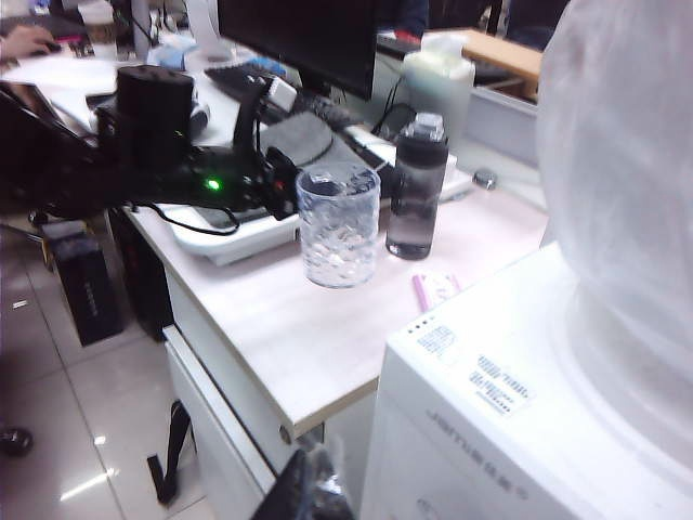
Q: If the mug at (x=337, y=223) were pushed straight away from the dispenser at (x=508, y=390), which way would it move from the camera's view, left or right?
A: Left
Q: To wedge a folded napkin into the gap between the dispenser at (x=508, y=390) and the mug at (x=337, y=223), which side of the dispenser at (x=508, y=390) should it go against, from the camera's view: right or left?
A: Left
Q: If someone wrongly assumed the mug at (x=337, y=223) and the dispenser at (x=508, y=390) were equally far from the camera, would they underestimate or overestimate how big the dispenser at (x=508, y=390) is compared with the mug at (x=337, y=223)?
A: Overestimate
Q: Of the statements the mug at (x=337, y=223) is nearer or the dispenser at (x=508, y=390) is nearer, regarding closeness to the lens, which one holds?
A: The dispenser is nearer
